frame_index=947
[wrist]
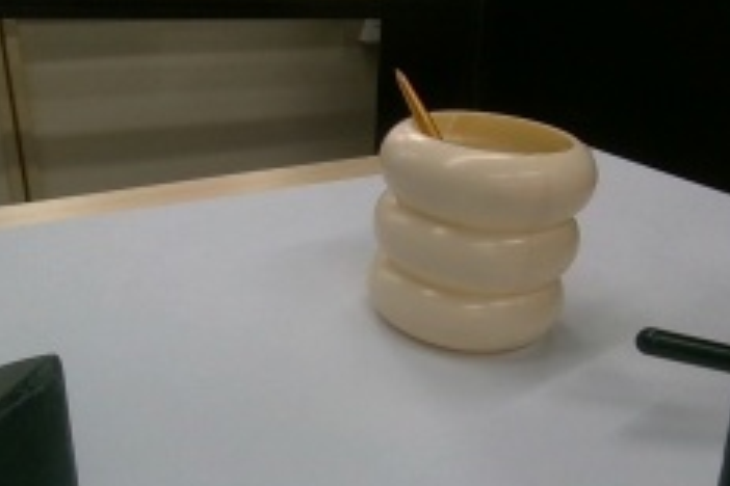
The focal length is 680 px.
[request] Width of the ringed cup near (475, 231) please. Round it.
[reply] About 10 centimetres
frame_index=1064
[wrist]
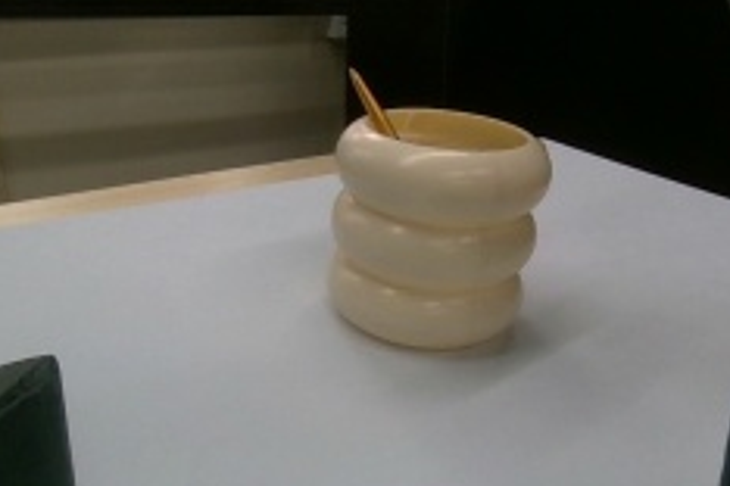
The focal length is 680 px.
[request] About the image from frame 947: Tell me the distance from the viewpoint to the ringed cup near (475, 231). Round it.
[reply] About 30 centimetres
